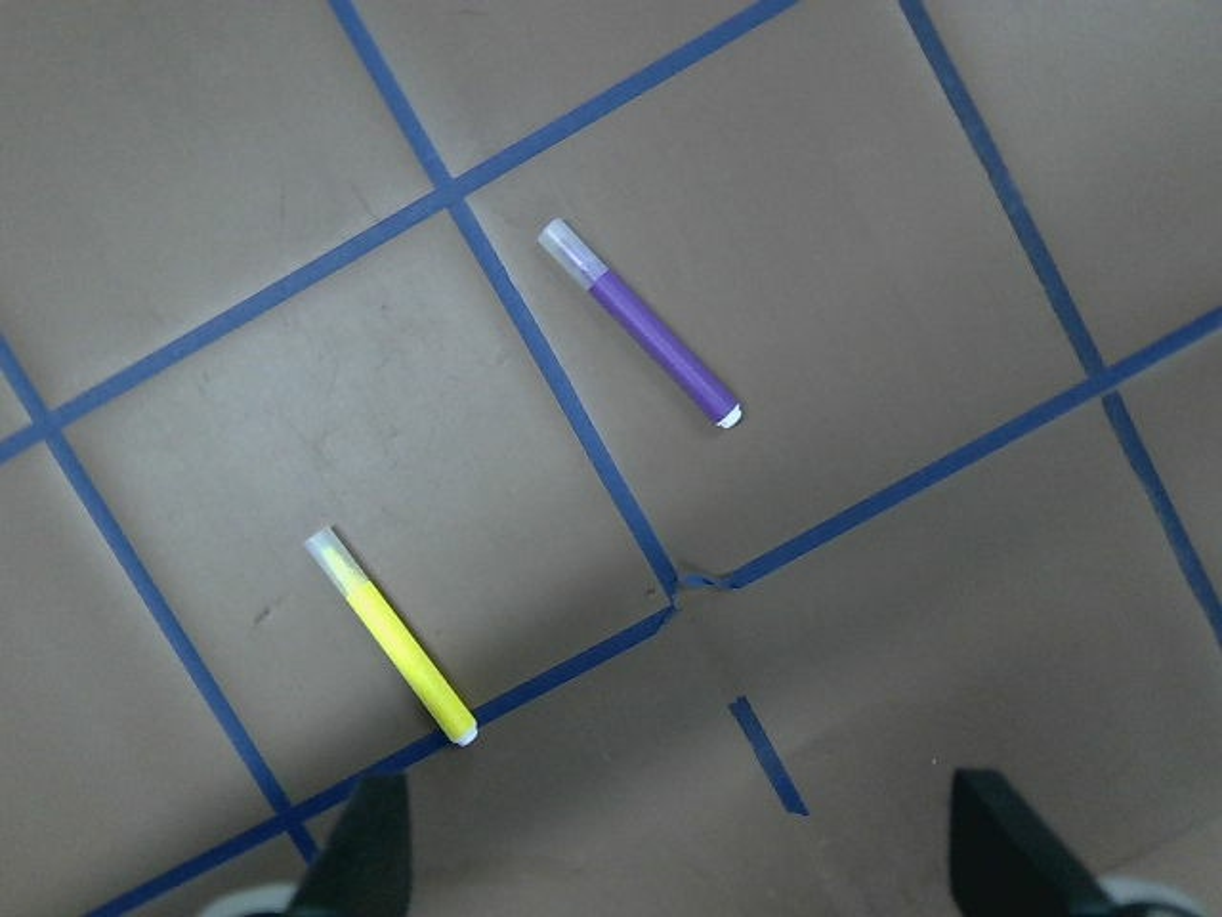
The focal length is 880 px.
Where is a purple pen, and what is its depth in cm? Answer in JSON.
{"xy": [562, 243], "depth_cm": 43.1}
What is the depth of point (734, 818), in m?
0.468
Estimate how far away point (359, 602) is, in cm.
44.7
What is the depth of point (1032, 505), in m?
0.450
